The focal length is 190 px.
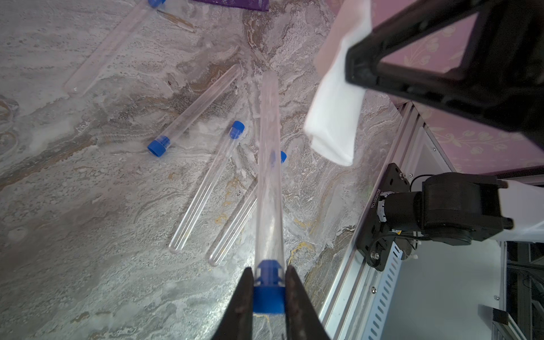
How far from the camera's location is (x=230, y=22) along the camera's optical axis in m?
0.289

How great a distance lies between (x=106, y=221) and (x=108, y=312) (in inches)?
3.00

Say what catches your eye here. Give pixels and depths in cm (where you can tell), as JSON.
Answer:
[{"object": "white folded wipe", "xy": [335, 117], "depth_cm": 10.5}, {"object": "thin clear blue-capped tube", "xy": [269, 176]}]

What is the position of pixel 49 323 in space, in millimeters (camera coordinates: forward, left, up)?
(155, 179, -119)

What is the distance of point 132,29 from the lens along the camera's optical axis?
0.726ft

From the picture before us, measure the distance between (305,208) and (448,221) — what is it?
18.6 centimetres

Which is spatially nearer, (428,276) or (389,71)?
(389,71)

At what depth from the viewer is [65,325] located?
15.8 centimetres

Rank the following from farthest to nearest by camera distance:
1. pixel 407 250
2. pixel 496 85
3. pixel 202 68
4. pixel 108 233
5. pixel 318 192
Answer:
pixel 407 250 → pixel 318 192 → pixel 202 68 → pixel 108 233 → pixel 496 85

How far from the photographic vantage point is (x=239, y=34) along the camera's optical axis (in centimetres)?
29.3

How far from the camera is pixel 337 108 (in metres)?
0.104

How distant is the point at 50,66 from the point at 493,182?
1.678ft

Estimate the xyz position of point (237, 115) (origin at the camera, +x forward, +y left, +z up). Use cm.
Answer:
(26.7, 4.6, 6.8)

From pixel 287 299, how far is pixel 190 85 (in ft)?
0.816

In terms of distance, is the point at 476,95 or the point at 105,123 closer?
the point at 476,95

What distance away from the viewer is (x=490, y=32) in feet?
0.279

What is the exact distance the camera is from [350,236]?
323 millimetres

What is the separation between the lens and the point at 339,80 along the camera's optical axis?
10.0cm
